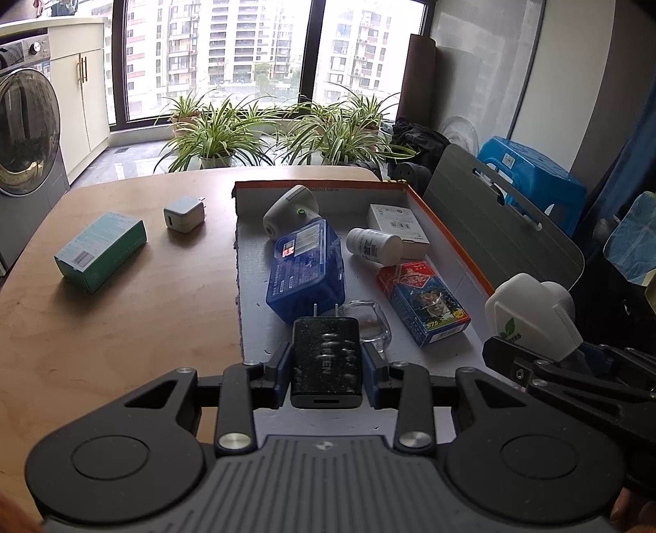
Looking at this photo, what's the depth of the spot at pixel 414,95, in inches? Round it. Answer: around 57 in
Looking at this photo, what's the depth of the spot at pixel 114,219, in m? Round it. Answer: around 0.30 m
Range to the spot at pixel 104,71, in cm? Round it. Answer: around 113 cm
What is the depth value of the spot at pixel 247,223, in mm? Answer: around 362 mm
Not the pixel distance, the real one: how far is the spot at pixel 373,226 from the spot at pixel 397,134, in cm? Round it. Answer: around 121 cm
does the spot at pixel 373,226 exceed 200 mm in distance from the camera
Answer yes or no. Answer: yes
